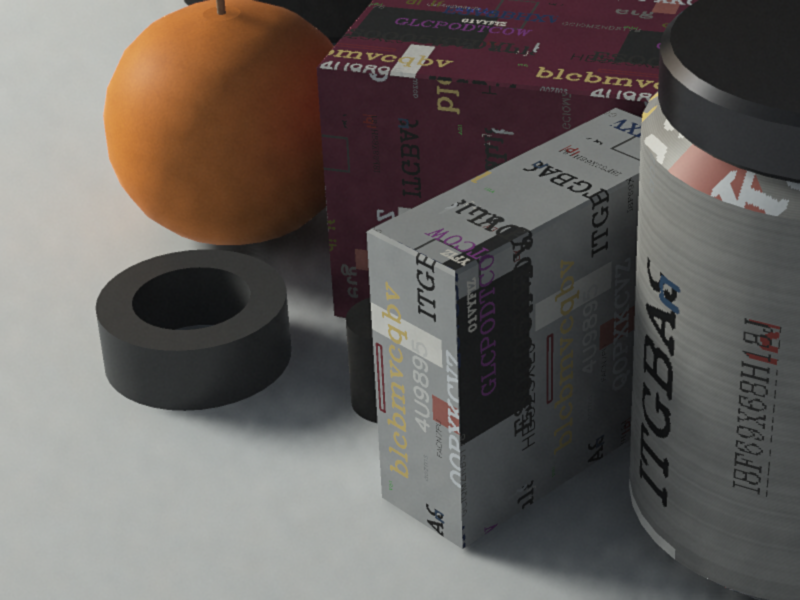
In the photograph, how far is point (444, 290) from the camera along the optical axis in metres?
0.393

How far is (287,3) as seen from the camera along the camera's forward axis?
0.667 m

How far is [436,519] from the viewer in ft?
1.414

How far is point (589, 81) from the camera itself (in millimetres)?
460

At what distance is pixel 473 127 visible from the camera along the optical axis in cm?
47.0

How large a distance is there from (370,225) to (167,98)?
0.069 metres

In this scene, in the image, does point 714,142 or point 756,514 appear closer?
point 714,142

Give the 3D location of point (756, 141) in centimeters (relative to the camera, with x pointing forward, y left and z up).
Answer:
(35.1, -6.8, 3.0)

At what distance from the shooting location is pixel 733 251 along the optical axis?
1.187 ft

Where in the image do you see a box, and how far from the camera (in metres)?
[507,330], 0.408 metres

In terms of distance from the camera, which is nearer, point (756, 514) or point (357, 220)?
point (756, 514)

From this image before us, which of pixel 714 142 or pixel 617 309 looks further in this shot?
pixel 617 309

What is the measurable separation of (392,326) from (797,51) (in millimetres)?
109

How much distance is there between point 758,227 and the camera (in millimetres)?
355

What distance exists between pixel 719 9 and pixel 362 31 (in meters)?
0.131

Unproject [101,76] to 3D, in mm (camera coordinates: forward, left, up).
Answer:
(661, 108, 81)

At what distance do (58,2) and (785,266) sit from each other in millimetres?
436

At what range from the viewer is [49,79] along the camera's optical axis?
26.01 inches
